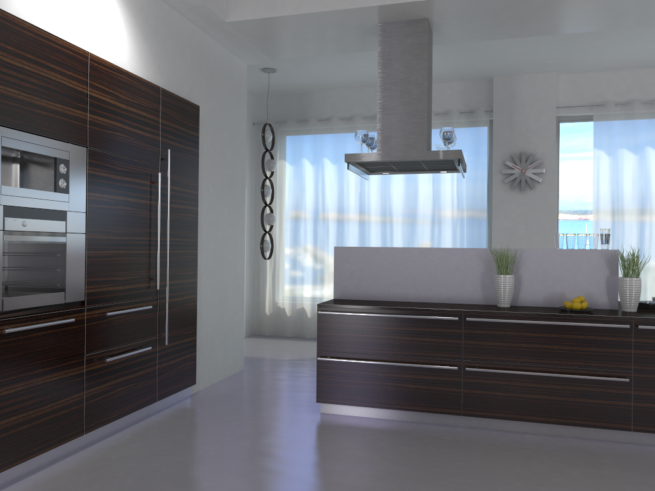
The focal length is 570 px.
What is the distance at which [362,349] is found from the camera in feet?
14.0

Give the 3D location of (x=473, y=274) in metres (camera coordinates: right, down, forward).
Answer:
(1.16, 0.23, 4.51)

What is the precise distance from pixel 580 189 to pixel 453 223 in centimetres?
164

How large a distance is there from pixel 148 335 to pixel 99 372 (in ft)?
1.84

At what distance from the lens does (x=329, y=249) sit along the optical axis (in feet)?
26.0

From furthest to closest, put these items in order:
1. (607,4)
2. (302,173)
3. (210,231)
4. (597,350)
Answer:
1. (302,173)
2. (210,231)
3. (607,4)
4. (597,350)

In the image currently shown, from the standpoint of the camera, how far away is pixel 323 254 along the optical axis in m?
7.96

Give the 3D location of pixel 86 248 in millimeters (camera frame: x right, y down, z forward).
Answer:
(-1506, 18, 3547)

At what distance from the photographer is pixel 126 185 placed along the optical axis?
393 centimetres

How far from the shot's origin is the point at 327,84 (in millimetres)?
7693

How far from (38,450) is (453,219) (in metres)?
5.55

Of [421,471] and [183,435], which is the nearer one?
[421,471]

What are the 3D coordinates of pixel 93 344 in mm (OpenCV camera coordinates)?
(-1492, 631, 3619)

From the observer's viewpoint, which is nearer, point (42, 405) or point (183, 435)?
point (42, 405)

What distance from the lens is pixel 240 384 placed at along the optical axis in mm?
5302

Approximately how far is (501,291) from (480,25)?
2.30m

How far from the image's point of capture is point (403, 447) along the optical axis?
145 inches

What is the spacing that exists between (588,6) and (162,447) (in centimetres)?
450

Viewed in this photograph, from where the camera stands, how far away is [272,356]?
6.68 metres

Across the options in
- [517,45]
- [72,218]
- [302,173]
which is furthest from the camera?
[302,173]

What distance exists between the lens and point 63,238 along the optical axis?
334cm

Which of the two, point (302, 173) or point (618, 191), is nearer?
point (618, 191)

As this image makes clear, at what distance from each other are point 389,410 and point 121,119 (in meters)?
2.85
